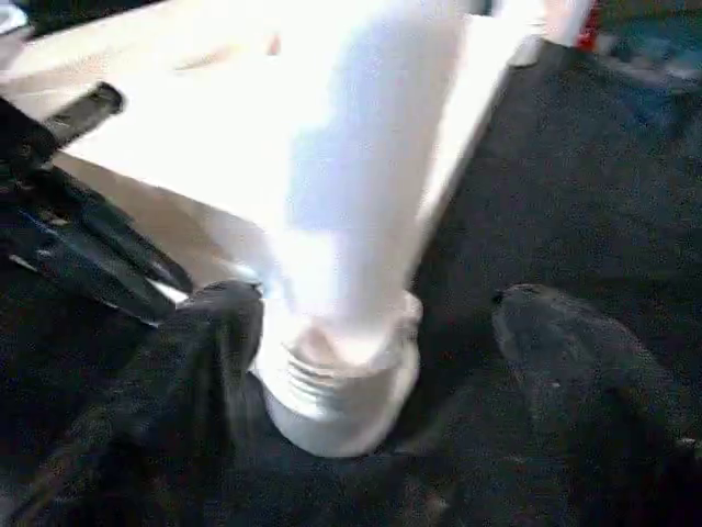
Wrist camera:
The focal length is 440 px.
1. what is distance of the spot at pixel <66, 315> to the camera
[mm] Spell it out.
two hundred twelve millimetres
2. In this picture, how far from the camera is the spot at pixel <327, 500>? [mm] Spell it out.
one hundred sixty-three millimetres
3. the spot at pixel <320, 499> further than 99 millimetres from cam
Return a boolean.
true
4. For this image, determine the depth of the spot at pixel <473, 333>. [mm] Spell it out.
two hundred eighteen millimetres
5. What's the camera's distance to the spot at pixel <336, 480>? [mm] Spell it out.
one hundred sixty-eight millimetres
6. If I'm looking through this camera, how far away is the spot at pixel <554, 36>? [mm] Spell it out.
five hundred fifty-seven millimetres
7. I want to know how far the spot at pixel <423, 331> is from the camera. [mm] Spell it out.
two hundred seventeen millimetres
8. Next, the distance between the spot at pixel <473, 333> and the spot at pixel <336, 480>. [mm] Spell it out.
ninety-seven millimetres
